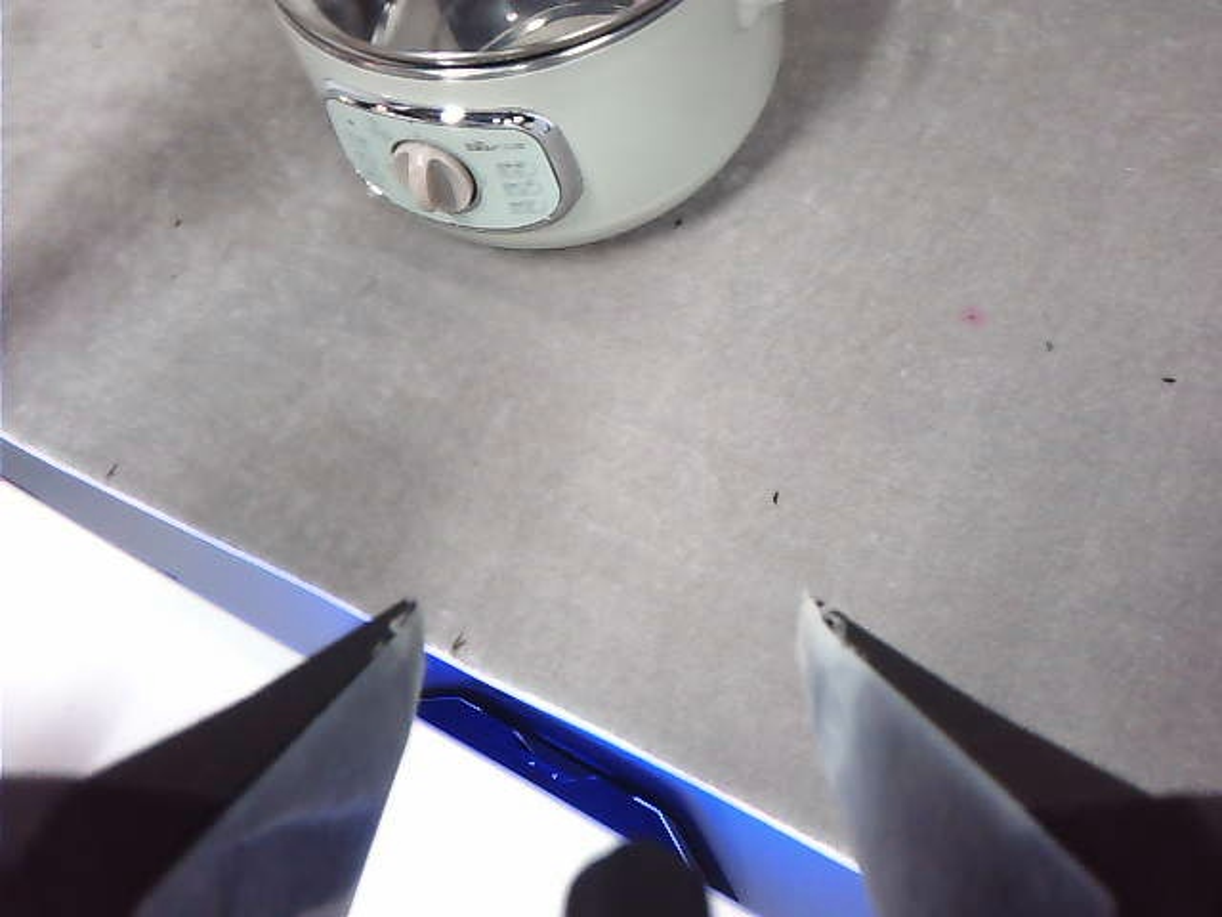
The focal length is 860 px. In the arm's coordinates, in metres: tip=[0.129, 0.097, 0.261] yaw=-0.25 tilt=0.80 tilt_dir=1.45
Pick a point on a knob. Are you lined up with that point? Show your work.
Knob: at (440, 182)
Going straight down, the gripper lands at: (700, 762)
Error right in the image ≈ -0.107 m
Error up in the image ≈ 0.242 m
Image right, in the arm's axes = (cos(yaw), sin(yaw)) = (cos(-0.25), sin(-0.25)) = (0.969, -0.247)
Image up, in the arm's axes = (-sin(yaw), cos(yaw)) = (0.247, 0.969)
Move = error right · image right + error up · image up = -0.107 · (0.969, -0.247) + 0.242 · (0.247, 0.969) = (-0.044, 0.261) m
Goal = tip + move = (0.129, 0.097) + (-0.044, 0.261) = (0.085, 0.358) m
Length of the move = √((-0.044)² + 0.261²) = 0.265 m
Lined up (within 0.02 m)? 0.265 ≥ 0.02, so no
